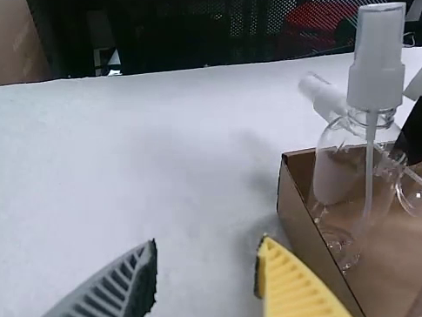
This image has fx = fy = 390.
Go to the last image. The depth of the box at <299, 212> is 0.236m.
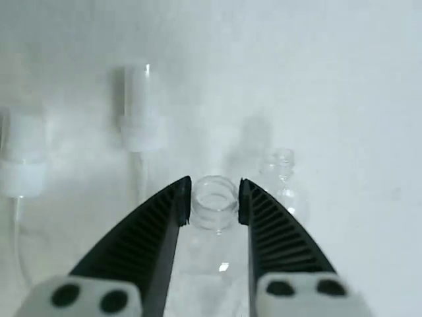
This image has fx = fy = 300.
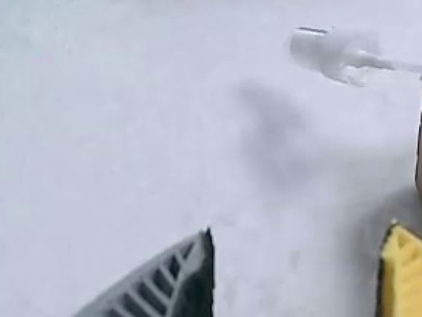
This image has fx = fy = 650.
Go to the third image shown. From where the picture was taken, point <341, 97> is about 0.333m away.
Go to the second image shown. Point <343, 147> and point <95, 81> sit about 0.149m from each other.
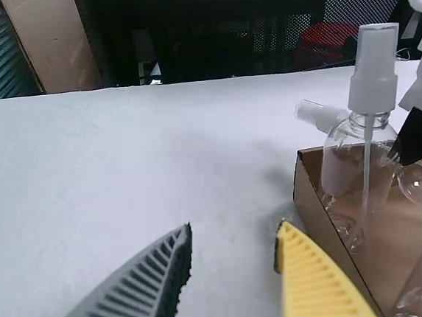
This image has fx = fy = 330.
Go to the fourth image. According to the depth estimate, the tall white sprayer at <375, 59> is 0.160m from the camera.
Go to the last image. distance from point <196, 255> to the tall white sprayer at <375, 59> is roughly 0.177m
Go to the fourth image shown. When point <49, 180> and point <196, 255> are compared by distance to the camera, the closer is point <196, 255>.
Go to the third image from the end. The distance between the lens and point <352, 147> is 0.188m.
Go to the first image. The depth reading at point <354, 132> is 0.193m.
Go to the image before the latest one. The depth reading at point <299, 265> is 0.261m.
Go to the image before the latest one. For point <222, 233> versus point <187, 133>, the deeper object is point <187, 133>.
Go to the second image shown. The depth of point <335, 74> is 0.174m.
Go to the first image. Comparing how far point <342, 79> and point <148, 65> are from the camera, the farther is point <148, 65>.
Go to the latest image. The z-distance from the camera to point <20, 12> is 1.064m.
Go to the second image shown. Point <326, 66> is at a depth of 0.172m.
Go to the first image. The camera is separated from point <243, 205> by 0.296m.
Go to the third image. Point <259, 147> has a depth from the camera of 0.314m.
